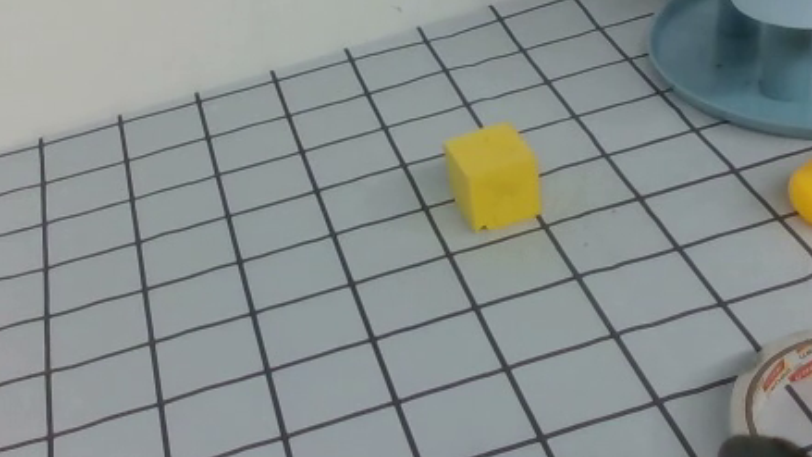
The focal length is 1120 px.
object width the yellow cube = 4.2 cm
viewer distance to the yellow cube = 53.3 cm
